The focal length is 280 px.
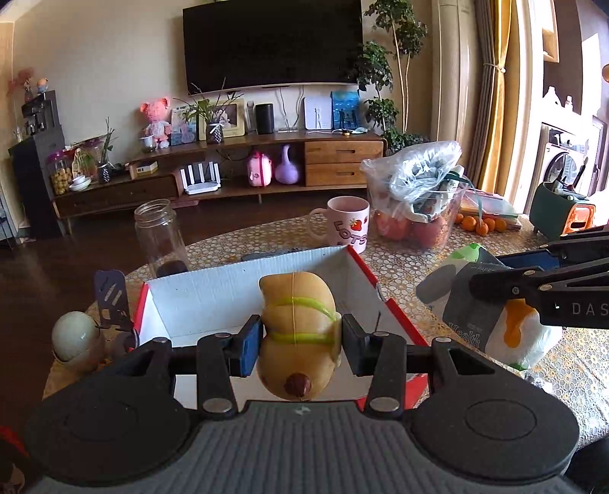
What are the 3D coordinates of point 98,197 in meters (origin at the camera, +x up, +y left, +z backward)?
(0.398, 1.429, -1.615)

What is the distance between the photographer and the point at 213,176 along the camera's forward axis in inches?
71.49

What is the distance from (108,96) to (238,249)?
1.976 metres

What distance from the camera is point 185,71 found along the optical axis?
153.1 cm

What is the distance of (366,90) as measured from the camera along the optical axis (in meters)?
1.653

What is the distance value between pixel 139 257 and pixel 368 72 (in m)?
1.746

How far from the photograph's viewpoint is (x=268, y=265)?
0.356 metres

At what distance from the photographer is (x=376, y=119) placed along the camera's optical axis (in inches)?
67.08

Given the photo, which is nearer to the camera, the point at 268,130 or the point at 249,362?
the point at 249,362

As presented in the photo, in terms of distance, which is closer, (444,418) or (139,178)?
(444,418)

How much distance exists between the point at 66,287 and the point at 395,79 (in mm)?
2401

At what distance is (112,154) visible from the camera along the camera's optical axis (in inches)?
68.79

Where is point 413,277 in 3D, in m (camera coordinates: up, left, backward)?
(-0.043, -0.198, -0.473)

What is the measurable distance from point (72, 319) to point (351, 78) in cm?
180.5

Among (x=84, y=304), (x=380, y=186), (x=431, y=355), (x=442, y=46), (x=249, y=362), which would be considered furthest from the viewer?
(x=442, y=46)

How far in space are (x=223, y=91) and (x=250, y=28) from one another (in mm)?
478

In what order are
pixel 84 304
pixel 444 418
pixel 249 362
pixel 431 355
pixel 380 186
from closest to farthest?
pixel 444 418 → pixel 431 355 → pixel 249 362 → pixel 380 186 → pixel 84 304

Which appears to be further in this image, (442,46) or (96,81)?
(96,81)

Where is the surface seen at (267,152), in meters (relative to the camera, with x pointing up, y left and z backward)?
(0.647, 0.217, -1.752)

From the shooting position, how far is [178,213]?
6.099 ft

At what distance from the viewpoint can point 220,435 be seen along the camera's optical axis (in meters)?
0.049

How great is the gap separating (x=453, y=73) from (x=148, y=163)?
6.703 feet

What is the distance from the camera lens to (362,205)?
1.743 ft
